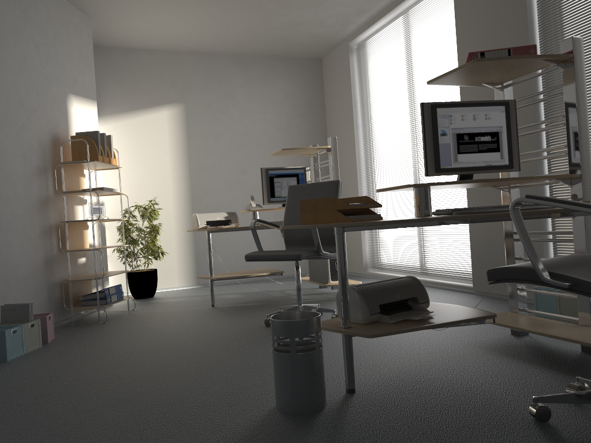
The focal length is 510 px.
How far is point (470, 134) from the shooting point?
262 centimetres

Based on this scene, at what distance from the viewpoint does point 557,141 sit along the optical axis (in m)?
3.72

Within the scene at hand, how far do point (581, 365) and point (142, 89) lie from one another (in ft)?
18.2

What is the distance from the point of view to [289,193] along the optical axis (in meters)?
4.17

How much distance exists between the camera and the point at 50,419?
2119mm

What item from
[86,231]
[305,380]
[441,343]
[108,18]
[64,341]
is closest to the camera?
[305,380]

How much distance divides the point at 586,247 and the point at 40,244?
390 cm

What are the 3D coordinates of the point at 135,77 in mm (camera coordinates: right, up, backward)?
(-1956, 1766, -6252)

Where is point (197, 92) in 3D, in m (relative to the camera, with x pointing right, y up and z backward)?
(-1.25, 1.64, -6.52)

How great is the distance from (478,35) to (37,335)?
413cm

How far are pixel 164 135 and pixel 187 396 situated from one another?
4.61 meters

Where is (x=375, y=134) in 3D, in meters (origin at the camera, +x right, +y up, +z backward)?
(0.96, 1.05, -6.13)

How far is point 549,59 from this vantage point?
2.51m

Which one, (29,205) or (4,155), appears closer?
(4,155)

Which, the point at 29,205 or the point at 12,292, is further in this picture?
the point at 29,205

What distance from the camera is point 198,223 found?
4870 mm

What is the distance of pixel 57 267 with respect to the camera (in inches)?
174

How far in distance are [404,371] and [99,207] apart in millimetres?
2995

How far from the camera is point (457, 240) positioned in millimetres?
4800

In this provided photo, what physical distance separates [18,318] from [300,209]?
2300 millimetres

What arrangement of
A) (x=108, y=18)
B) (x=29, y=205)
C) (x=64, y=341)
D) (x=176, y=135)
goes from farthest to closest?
(x=176, y=135) > (x=108, y=18) > (x=29, y=205) > (x=64, y=341)

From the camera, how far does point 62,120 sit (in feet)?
15.2

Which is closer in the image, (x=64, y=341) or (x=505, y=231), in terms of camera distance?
(x=505, y=231)
